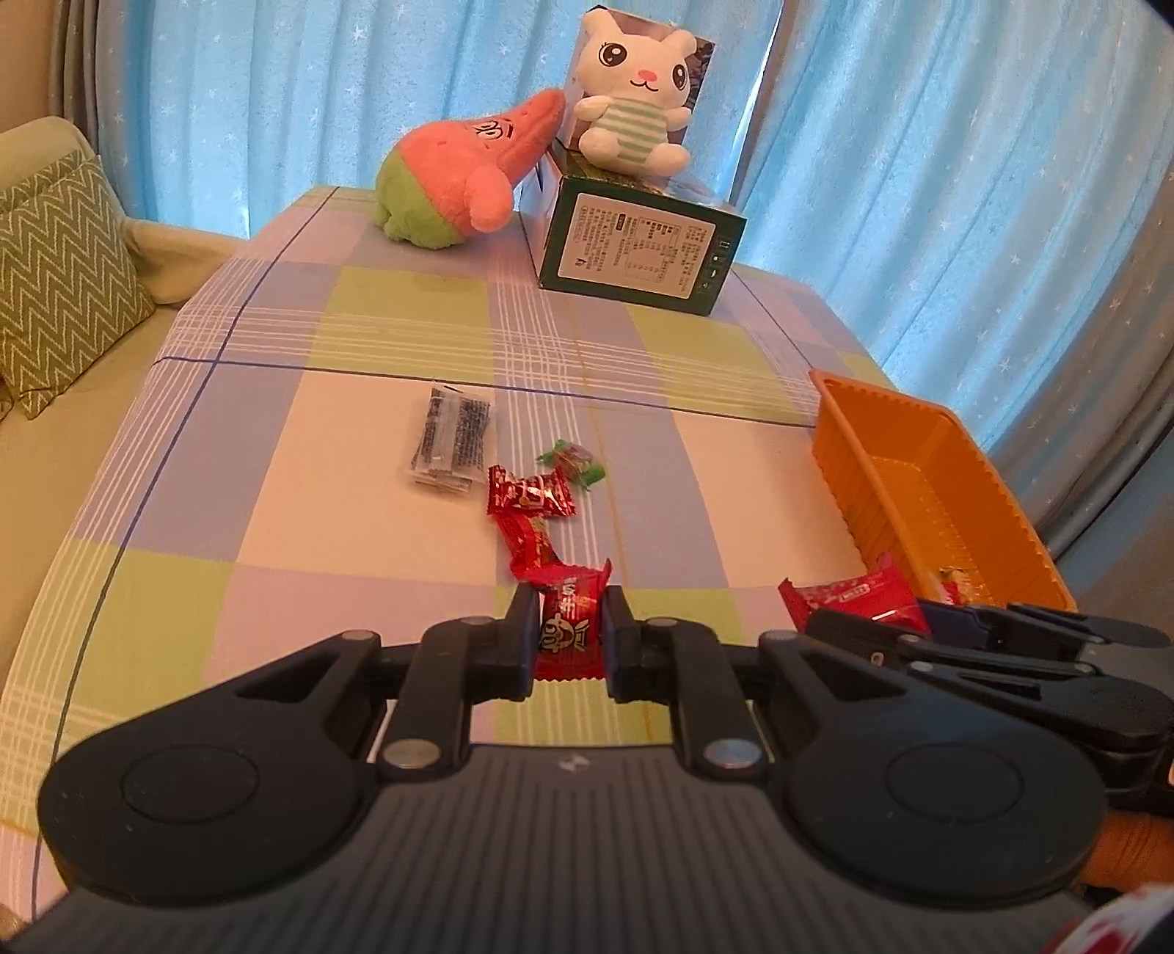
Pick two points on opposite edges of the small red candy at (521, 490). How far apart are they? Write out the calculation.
Real span: about 5.0 cm
Edges: (488, 489), (570, 492)
Span in the image = sqrt((570 - 488)^2 + (492 - 489)^2) = 82 px
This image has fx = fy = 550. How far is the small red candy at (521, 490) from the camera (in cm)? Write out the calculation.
Distance = focal length * real span / span in the image = 550 * 5.0 / 82 = 33.5 cm
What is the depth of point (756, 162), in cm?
70.5
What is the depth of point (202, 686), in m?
0.20
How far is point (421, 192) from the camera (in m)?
0.50
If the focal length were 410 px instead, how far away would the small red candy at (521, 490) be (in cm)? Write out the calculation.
Distance = focal length * real span / span in the image = 410 * 5.0 / 82 = 25.0 cm
